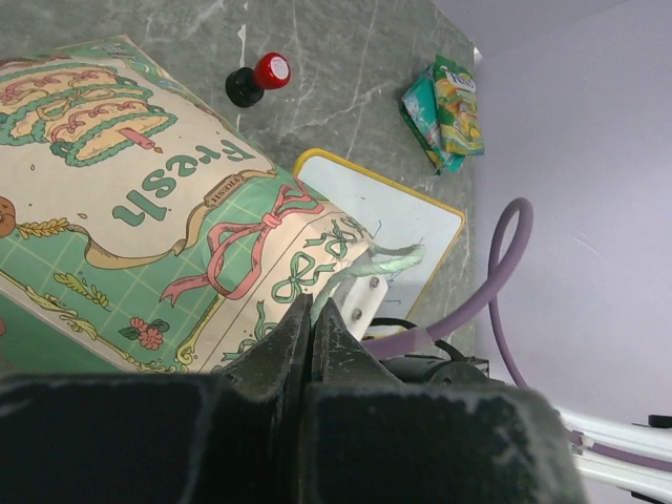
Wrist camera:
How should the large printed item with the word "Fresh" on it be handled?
Grip it gently and lift it slowly so that it does not tear or get crumpled.
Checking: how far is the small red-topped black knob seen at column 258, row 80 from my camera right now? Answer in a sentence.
Its depth is about 17.1 inches.
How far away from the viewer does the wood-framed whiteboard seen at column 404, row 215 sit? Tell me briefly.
Somewhere near 19.3 inches.
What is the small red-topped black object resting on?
It is resting on the grey, marble-look surface.
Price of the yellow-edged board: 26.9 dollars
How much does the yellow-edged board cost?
26.9 dollars
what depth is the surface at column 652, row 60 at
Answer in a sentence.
It's about 29.0 inches away.
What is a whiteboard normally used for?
It is used for writing or drawing with markers that can be wiped off.
